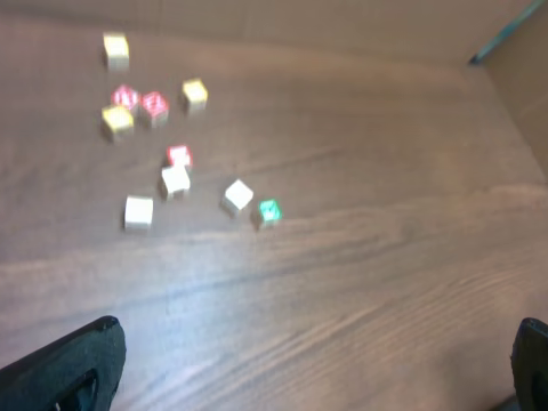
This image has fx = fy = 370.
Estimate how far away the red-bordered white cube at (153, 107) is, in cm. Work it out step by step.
True span ≈ 4.5 cm
Edge pixels: (147, 94), (162, 123)
Span in the image = √((162 − 147)² + (123 − 94)²) = 33 px
Distance from the camera = focal length × true span / span in the image = 370 × 4.5 / 33 = 50.5 cm
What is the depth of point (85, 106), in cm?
51.5
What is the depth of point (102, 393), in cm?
8.5
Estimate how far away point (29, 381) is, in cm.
6.3
